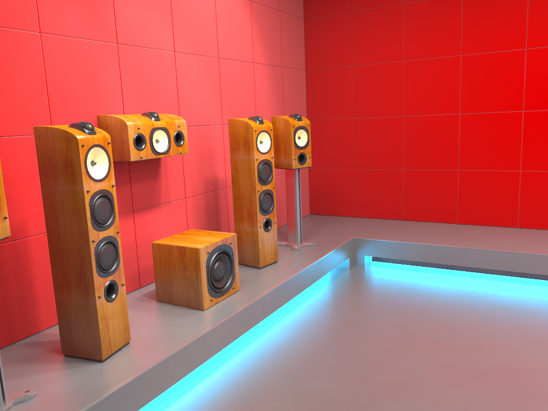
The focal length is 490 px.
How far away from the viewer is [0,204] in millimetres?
1751

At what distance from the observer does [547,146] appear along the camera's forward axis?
4.02 m

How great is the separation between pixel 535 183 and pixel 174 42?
3125mm

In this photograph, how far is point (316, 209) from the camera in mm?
5184

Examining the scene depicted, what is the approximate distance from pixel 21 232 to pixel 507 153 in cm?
375

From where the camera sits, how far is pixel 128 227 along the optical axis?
2.99 meters

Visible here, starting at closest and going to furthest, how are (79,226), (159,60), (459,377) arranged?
(79,226), (459,377), (159,60)

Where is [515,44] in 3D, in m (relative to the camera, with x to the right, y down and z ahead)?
(1.98, -1.33, 4.01)

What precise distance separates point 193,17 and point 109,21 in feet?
2.55

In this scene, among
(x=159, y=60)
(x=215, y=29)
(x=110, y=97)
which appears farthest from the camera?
(x=215, y=29)

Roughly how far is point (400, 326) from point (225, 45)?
2.42 m

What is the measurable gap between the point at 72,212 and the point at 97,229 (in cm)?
12

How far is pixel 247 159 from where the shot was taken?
130 inches

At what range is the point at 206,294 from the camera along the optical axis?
270 cm

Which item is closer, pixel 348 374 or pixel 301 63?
pixel 348 374

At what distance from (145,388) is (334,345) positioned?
1129 mm

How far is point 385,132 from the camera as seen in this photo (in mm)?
4673

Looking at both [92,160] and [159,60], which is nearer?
[92,160]

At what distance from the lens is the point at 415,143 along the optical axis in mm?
4546

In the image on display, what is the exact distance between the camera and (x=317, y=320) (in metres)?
3.11

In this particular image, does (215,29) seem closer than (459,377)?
No

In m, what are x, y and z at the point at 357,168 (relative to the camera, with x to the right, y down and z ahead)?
(0.83, -0.37, 4.88)

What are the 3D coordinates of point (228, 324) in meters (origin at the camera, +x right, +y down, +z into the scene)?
(-0.24, 0.63, 2.58)
